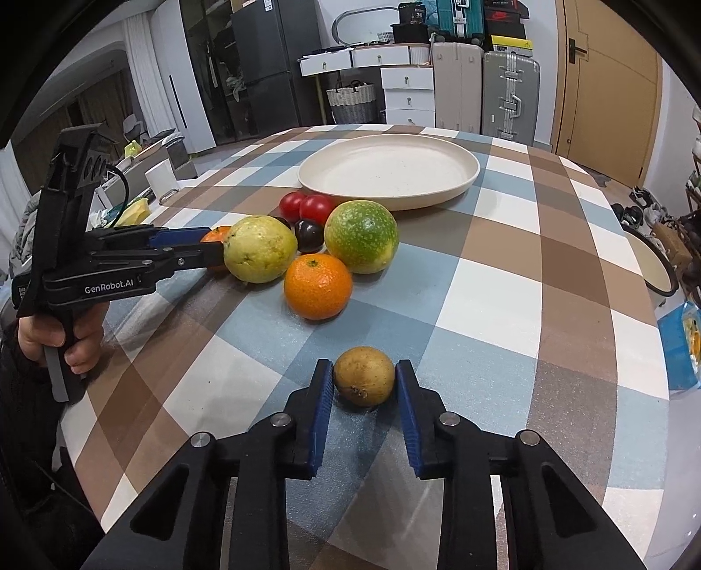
Query: Under 0.2 meters from the camera, the small brown fruit at 365,381? Yes or no?
Result: yes
Query: i need the depth for the plate at 459,187
[meters]
Result: Somewhere near 0.204 meters.
Query: Can you tell how far the checked cloth at 504,280 is from the camera? [meters]
Result: That's 0.169 meters.
